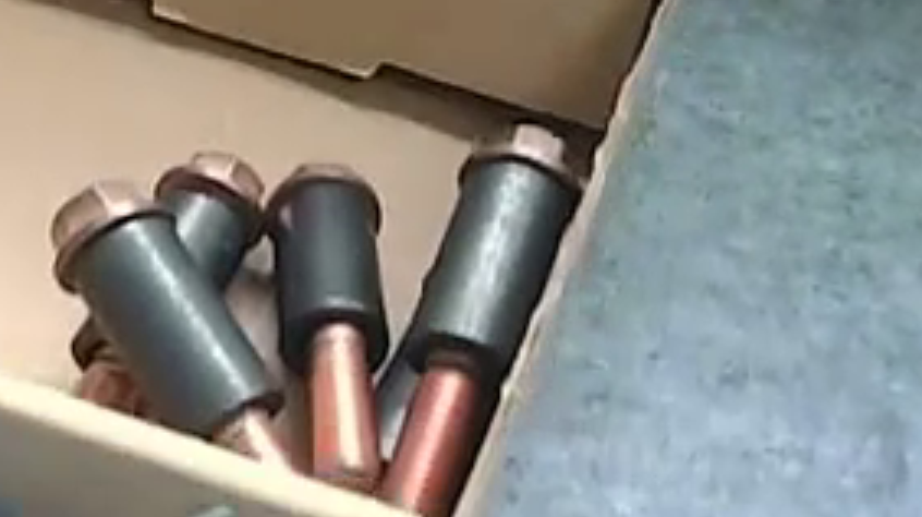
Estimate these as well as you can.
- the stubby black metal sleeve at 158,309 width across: 0.6 inches
